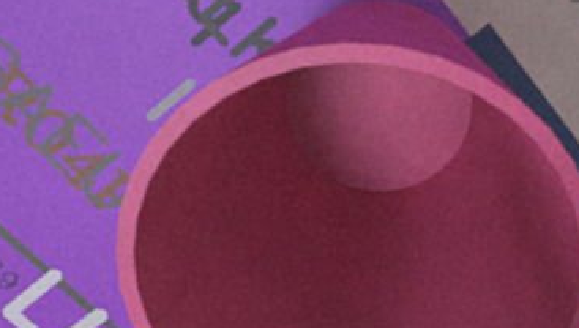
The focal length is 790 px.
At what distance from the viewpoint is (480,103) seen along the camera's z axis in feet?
0.691

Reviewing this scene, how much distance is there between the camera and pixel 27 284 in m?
0.275

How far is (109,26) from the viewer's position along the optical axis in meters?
0.236

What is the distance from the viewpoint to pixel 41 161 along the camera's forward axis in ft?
0.841

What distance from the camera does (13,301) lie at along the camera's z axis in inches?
10.95
